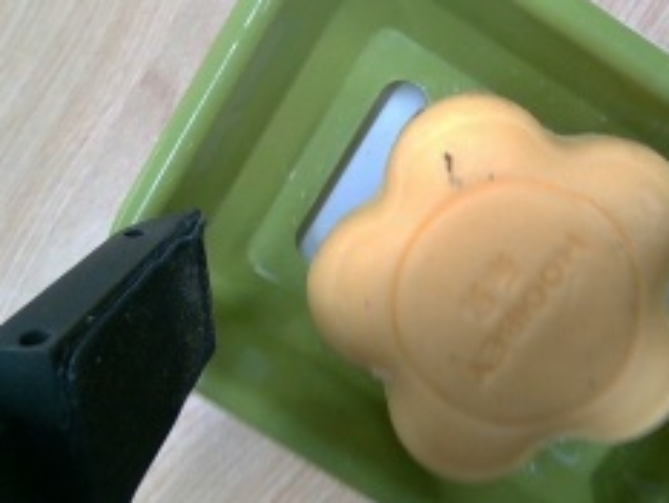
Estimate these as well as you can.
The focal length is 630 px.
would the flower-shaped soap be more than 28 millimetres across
Yes.
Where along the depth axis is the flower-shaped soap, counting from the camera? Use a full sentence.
In this image, the depth of the flower-shaped soap is roughly 95 millimetres.
